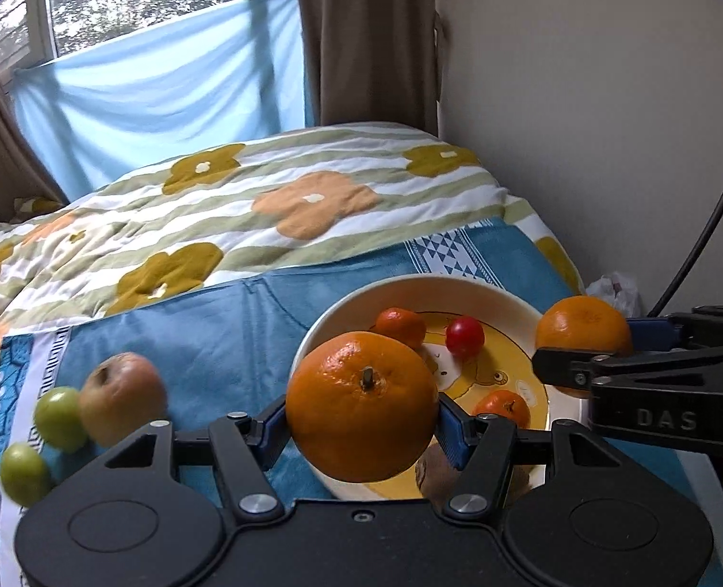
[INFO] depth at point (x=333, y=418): 109 millimetres.
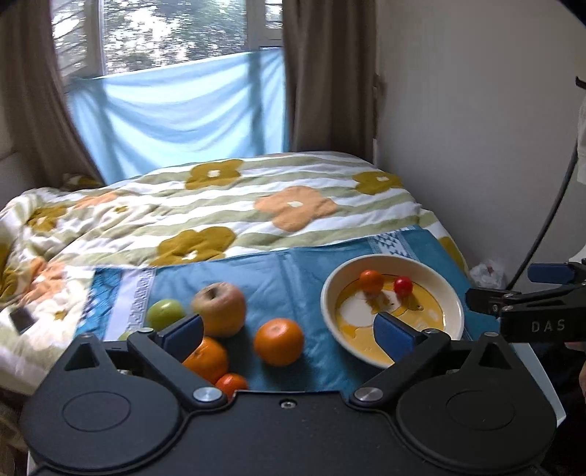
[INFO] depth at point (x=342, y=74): 1271 millimetres.
